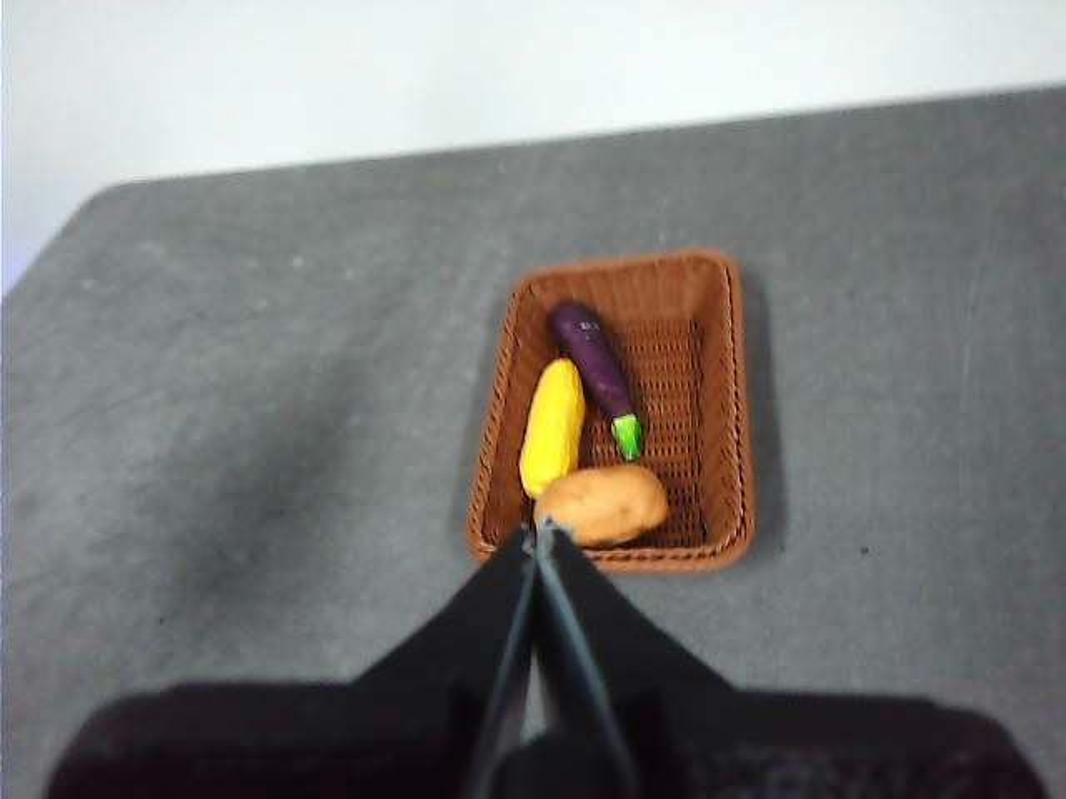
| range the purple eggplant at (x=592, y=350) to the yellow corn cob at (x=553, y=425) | 7.7 cm. |
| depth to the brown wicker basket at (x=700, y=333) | 63.5 cm. |
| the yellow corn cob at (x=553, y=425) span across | 4.0 cm. |
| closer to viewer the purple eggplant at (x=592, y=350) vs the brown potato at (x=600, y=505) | The brown potato. |
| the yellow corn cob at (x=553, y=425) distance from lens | 56.3 cm. |
